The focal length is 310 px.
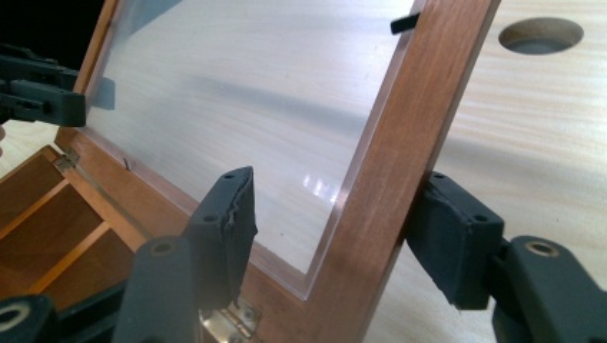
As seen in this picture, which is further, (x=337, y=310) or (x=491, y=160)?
(x=491, y=160)

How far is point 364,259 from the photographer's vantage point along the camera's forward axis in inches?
3.28

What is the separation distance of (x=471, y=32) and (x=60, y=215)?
0.770 ft

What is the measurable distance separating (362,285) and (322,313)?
0.048 feet

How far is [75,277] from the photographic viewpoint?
0.484 feet

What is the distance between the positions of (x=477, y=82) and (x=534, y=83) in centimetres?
3.3

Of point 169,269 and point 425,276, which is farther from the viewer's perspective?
point 425,276

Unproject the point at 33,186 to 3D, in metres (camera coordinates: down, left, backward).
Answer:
(0.010, 0.194, -0.223)

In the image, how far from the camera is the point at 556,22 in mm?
229

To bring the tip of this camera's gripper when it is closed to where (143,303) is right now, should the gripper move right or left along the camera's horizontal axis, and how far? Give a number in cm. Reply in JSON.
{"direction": "left", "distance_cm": 3.5}

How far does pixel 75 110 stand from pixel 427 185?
0.224m

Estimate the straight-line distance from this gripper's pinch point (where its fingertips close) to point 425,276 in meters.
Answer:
0.070

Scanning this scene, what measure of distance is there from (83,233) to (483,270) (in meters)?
0.230

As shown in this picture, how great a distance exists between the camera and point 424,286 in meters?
0.141

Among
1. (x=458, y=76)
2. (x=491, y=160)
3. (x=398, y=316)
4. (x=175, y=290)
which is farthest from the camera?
(x=491, y=160)

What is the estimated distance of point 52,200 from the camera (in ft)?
0.619

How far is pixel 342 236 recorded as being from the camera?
87 millimetres

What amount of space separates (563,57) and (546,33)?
3.3cm

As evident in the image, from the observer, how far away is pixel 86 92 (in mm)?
239

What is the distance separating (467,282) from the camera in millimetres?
71

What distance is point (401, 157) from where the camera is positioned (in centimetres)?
7.8

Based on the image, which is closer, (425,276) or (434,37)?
(434,37)

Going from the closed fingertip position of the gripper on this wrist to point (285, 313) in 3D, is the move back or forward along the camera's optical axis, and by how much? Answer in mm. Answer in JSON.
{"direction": "back", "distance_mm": 23}

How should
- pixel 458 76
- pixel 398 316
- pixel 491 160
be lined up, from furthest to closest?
pixel 491 160, pixel 398 316, pixel 458 76

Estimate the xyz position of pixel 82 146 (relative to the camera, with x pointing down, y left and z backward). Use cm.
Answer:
(-1.8, 15.3, -21.5)

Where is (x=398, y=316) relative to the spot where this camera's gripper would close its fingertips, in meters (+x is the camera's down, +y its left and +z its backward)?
(0.056, -0.034, -0.024)

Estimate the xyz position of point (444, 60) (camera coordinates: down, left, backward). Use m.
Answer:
(-0.028, -0.036, -0.078)
